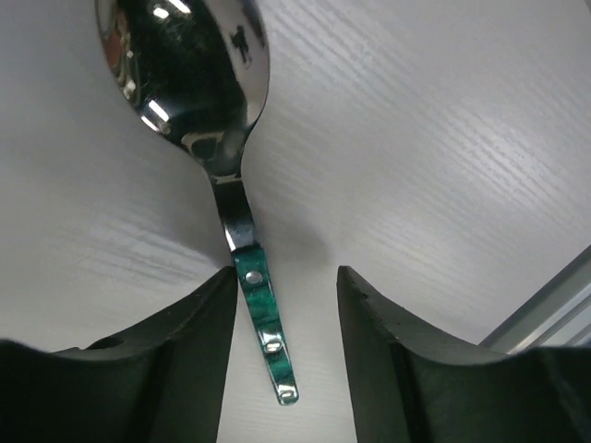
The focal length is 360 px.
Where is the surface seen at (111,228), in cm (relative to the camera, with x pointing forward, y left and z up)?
(12.9, 6.6, -0.1)

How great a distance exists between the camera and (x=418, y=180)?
0.15 metres

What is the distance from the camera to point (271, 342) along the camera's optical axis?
167mm

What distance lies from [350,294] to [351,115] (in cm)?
6.2

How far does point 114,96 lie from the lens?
0.11 metres

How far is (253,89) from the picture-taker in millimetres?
100

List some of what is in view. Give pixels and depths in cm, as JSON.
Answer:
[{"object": "spoon", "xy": [260, 305], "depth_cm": 15.2}]

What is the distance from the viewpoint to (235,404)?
20.1 cm

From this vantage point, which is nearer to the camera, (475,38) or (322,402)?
(475,38)

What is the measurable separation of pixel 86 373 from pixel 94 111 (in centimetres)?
9.0

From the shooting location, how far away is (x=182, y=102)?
0.314ft

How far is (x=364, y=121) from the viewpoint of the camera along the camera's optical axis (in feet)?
0.42

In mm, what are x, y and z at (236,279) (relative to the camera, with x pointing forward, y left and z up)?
(148, 24, -22)

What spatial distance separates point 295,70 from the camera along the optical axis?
0.375 feet

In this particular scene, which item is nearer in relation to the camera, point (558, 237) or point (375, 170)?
point (375, 170)

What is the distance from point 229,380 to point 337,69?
0.16 meters

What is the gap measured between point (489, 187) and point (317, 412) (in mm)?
165

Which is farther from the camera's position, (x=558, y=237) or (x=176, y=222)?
(x=558, y=237)
